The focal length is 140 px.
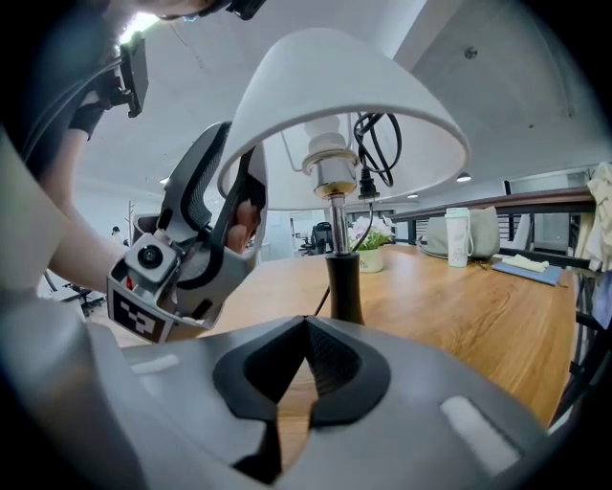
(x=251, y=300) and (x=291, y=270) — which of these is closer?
(x=251, y=300)

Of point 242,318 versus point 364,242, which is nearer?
point 242,318

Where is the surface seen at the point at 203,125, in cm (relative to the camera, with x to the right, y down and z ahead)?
(-237.3, -272.2, 233.0)

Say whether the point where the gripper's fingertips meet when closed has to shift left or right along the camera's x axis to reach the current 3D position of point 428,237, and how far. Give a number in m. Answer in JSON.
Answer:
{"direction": "right", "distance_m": 0.592}

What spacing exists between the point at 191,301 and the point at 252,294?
32.1 cm

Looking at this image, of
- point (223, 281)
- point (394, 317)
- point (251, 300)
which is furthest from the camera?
point (251, 300)

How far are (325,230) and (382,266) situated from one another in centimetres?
234.5

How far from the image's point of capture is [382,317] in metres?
0.220

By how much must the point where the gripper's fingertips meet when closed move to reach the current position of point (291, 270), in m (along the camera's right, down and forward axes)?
(-0.061, 0.060, 0.518)

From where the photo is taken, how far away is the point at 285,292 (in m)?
0.388

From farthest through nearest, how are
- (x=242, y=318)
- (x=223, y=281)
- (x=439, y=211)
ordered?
1. (x=439, y=211)
2. (x=242, y=318)
3. (x=223, y=281)

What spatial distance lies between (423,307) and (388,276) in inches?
7.68

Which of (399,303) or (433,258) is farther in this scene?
(433,258)

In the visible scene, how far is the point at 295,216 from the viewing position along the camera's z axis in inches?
165.67

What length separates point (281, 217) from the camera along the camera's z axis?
13.226 feet

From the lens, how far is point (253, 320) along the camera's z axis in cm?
25.8

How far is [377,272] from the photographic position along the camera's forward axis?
455 millimetres

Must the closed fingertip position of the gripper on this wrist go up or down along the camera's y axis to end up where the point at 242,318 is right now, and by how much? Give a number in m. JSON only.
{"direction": "down", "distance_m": 0.100}

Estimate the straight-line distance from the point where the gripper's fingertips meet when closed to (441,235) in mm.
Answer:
685

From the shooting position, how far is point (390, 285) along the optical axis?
33.7 cm

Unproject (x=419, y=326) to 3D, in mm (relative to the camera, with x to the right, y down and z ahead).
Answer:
(172, 126, 171)

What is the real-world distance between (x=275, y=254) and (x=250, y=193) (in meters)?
4.033

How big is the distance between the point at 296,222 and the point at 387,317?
410.1cm

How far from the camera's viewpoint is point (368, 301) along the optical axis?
0.923 ft

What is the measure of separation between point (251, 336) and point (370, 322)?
22.2 centimetres

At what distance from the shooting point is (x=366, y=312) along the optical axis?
24.5 cm

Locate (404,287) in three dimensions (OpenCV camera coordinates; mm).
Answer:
(241, 107, 312)
